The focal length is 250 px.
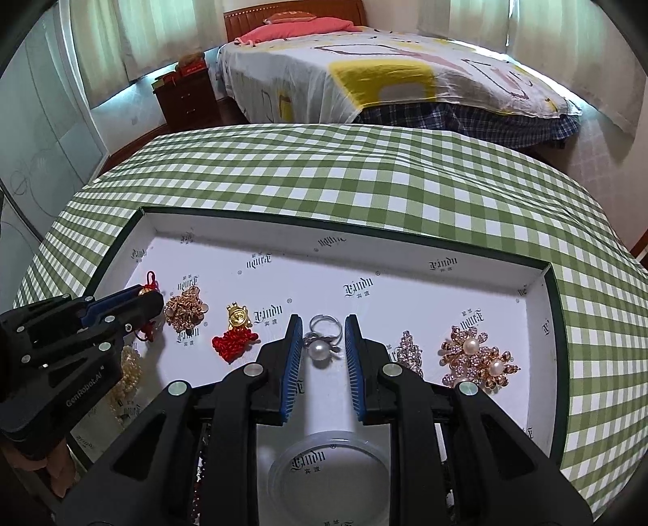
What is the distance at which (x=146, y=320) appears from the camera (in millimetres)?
126

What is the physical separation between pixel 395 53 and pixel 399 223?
1.697 feet

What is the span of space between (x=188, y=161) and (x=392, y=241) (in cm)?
29.1

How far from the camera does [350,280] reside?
6.33 inches

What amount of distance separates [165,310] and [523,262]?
0.799ft

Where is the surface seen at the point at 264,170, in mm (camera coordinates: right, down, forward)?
(-62, -95, 247)

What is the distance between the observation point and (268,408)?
63 millimetres

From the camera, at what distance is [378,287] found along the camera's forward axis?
0.513ft

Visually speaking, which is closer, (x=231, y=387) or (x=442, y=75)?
(x=231, y=387)

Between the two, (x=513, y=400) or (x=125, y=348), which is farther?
(x=125, y=348)

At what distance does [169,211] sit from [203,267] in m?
0.059

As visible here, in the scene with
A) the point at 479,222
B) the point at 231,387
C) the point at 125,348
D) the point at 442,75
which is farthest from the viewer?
the point at 442,75

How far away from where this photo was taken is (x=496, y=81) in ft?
1.558

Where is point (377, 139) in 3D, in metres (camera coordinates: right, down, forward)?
(0.070, -0.159, 0.295)

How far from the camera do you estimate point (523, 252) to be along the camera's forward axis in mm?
158

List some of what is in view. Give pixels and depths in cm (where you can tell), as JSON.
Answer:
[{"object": "red cord charm", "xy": [150, 284]}, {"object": "pearl flower brooch", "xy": [478, 357], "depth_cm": 10.9}, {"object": "pearl ring", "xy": [322, 340]}, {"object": "tray", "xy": [538, 278], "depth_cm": 12.3}]

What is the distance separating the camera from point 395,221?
0.617 feet

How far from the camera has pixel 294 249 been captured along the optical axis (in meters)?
0.171
